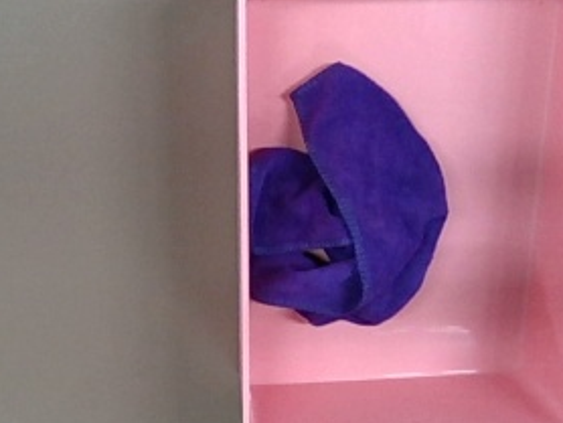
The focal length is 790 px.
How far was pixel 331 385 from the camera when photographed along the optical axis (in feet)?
2.04

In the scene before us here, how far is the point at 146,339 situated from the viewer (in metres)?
0.59

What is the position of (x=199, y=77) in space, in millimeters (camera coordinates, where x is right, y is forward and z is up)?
(-58, 548, 93)

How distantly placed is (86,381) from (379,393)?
22.8 cm

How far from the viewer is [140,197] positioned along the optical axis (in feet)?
1.85

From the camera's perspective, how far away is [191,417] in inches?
24.41

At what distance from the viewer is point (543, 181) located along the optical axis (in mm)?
610

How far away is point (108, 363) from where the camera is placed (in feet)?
1.95

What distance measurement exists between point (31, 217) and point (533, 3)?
382 millimetres

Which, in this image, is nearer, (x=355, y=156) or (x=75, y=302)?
(x=355, y=156)

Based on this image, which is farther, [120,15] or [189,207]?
[189,207]

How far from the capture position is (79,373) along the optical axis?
1.946ft

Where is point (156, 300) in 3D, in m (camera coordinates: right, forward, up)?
(-0.095, 0.588, -0.068)

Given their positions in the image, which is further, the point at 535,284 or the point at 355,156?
the point at 535,284

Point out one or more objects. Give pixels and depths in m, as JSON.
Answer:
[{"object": "cloth", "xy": [349, 201], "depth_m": 0.533}]

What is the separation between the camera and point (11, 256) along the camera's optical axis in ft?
1.83

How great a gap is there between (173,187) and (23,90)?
126 millimetres

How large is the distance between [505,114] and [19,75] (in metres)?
0.34
